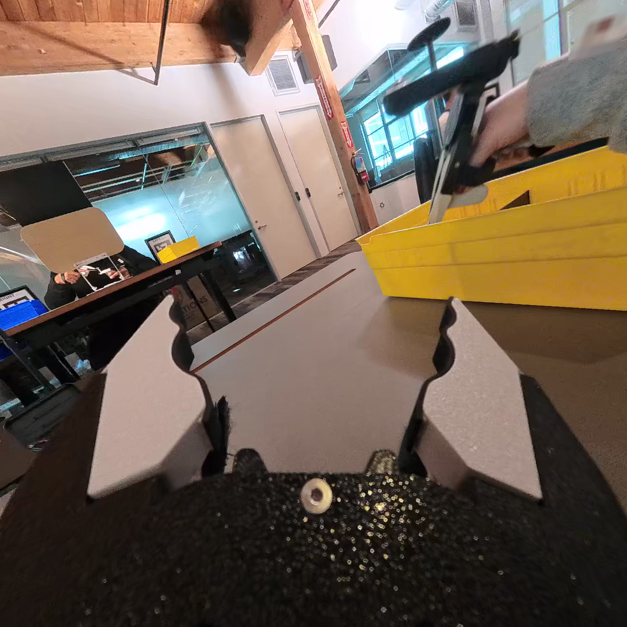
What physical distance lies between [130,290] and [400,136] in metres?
5.02

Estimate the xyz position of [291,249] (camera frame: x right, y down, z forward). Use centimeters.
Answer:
(-38.2, -110.7, 456.1)

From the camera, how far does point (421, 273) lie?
0.34 meters

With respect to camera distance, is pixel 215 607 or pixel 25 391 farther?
pixel 25 391

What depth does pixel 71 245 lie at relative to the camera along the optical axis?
1.29 m

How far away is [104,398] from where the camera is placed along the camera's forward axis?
0.236 ft

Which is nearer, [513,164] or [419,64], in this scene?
[513,164]

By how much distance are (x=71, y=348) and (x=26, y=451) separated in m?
3.47

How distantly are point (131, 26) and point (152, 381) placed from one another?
4.83 m

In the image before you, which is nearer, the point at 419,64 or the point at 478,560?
the point at 478,560

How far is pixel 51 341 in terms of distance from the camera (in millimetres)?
1277

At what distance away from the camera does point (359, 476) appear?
5.3 centimetres

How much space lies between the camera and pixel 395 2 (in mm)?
3578

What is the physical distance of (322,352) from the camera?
349 mm

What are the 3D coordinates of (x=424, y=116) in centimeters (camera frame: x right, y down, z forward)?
(172.3, -306.7, 410.1)

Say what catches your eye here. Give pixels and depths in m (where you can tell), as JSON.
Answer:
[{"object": "blue bin", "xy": [20, 317]}, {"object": "small yellow bin", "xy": [178, 249]}, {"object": "grey table", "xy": [305, 356], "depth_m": 0.358}, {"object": "seated person", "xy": [88, 275], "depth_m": 1.360}]

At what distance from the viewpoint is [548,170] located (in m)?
0.34

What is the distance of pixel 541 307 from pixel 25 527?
351mm
